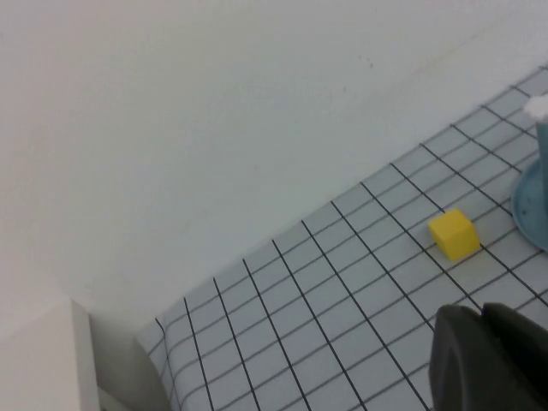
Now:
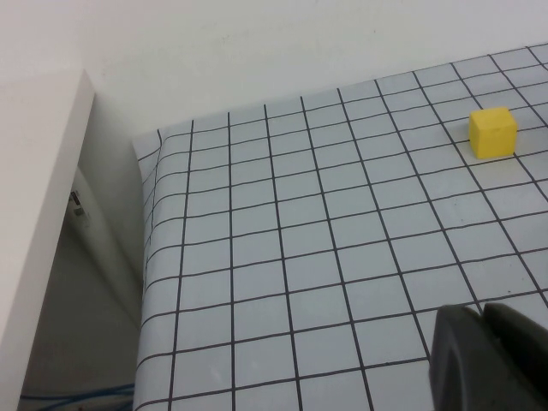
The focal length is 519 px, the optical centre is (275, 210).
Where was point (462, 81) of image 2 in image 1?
[408, 180]
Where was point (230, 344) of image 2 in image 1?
out of view
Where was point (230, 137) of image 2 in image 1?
[224, 306]
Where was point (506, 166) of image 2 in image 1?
[479, 261]
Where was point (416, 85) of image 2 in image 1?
[369, 196]
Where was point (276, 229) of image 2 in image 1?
[301, 399]
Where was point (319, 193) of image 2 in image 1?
[326, 345]
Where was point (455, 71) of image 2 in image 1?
[398, 171]
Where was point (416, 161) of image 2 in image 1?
[399, 280]
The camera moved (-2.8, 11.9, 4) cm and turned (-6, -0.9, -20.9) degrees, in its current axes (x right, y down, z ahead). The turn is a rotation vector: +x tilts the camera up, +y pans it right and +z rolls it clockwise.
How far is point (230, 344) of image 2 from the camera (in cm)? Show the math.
Same point in image 1: out of view, so can't triangulate
Depth ≈ 42.7 cm
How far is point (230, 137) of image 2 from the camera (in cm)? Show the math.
Same point in image 1: (224, 306)
Lens distortion: small
Without the rotation = (224, 306) rotated by (6, 0.9, 20.9) degrees = (212, 229)
Shift in y = 229 − 137 = 92 px
Pixels from centre = 229 − 210 = 19 px
Depth = (focal length × move down − pixels from centre × move ahead) / shift = (519 × 11.9 − 19 × 4) / 92 = (6176.1 − 76) / 92 = 6100.1 / 92 = 66.3 cm
